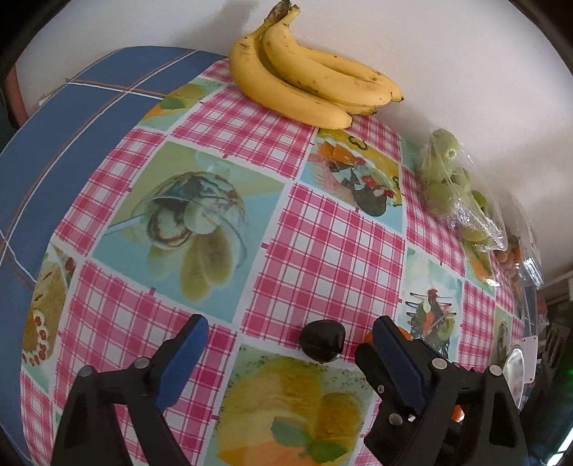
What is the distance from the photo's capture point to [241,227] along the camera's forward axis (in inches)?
6.23

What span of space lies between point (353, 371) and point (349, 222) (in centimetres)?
12.3

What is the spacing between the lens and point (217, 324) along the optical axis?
0.13 metres

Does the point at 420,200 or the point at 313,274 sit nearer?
the point at 313,274

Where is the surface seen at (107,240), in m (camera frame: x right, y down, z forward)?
(-0.128, 0.002, 0.123)

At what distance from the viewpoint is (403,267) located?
190 mm

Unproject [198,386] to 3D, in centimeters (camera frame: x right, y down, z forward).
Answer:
(-5.6, 9.4, 10.7)

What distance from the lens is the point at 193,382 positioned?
0.11 metres

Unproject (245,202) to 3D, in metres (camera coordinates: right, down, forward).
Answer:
(-0.031, -0.024, 0.166)

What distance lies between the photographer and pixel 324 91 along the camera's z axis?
19.8 cm

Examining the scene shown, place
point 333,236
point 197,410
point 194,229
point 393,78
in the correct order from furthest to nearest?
point 393,78 → point 333,236 → point 194,229 → point 197,410

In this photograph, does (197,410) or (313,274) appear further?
(313,274)

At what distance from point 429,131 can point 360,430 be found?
0.40 metres

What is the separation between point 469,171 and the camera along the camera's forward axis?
270 millimetres

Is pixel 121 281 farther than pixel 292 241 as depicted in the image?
No

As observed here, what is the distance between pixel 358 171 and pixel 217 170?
0.14m

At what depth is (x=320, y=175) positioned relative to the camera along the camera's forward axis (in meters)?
0.20

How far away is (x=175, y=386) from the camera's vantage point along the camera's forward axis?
0.213ft

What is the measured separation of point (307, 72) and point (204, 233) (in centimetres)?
18.8

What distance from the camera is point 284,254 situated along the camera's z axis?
16.0 centimetres

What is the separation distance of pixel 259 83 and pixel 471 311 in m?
0.38

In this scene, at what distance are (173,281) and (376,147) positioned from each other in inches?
10.64

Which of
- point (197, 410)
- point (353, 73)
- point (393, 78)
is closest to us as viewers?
point (197, 410)
